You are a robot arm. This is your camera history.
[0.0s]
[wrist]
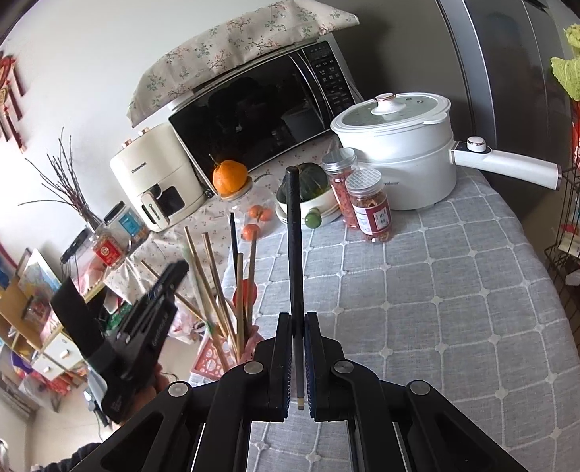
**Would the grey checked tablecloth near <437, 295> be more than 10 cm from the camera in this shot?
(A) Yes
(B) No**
A

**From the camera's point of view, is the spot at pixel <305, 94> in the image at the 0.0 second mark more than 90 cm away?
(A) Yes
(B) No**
B

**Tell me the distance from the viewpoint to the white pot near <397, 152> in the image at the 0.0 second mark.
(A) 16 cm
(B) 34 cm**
B

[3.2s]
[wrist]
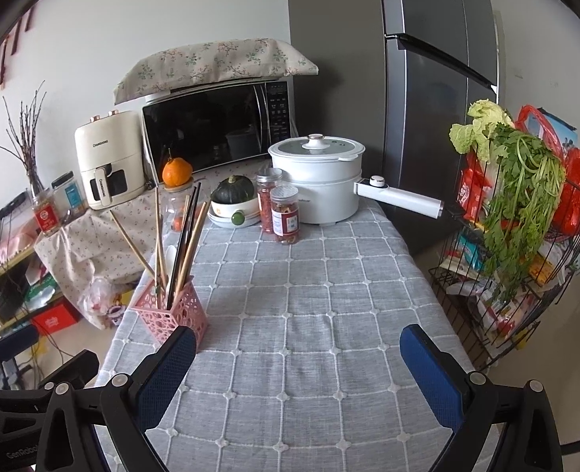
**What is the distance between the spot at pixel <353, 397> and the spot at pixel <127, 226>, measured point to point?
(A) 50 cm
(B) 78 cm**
B

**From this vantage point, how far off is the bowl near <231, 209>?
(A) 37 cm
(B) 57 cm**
B

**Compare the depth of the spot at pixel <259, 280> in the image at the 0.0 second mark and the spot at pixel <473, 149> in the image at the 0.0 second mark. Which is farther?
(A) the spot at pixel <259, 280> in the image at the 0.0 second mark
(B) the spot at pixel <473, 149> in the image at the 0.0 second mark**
A

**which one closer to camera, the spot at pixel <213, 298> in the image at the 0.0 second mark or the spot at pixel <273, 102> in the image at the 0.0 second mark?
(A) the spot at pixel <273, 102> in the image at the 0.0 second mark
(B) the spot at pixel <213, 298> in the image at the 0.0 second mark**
B

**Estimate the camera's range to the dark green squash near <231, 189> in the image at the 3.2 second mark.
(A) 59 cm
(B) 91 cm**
A

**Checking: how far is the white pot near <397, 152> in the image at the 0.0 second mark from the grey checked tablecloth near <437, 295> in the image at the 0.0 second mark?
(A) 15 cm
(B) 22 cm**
B

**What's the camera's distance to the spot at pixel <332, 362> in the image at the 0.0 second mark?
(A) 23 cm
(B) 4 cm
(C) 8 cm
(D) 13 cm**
C

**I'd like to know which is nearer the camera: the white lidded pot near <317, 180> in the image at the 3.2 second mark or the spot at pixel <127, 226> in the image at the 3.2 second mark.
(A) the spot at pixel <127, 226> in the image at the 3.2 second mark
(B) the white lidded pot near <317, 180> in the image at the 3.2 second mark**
B

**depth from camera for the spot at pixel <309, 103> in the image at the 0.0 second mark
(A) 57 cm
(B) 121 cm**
A

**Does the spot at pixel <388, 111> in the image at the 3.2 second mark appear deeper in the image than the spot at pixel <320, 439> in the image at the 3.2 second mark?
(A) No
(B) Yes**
B

